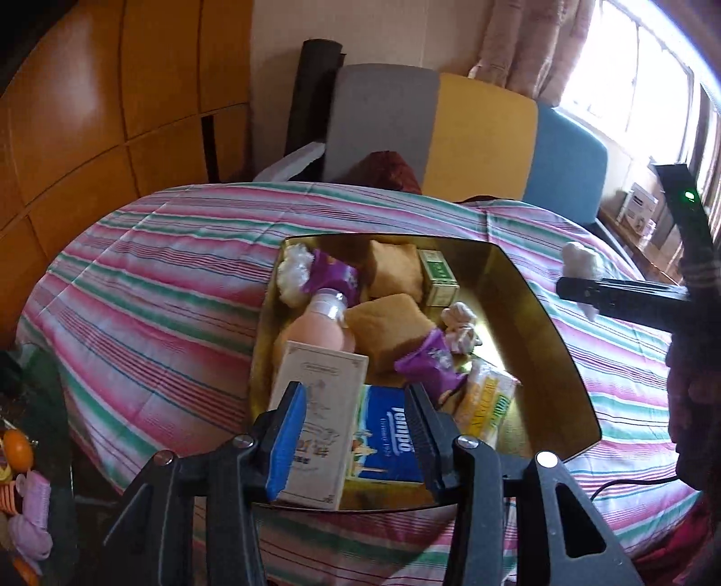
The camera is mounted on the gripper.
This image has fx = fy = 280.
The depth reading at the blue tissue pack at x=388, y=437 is 0.18 meters.
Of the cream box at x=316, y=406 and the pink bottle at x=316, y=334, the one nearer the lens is the cream box.
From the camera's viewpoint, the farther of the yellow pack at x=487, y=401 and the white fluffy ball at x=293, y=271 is the white fluffy ball.
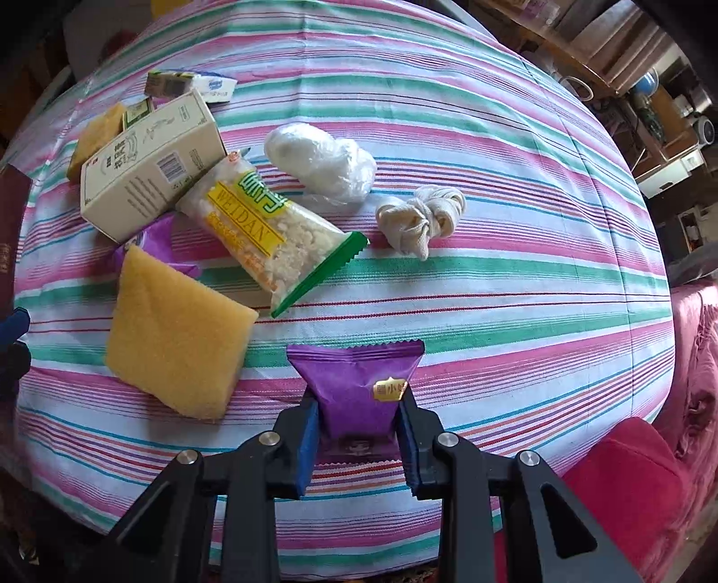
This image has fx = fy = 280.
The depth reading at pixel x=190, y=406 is 0.10 meters.
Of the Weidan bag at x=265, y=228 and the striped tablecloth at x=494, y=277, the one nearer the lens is the Weidan bag.
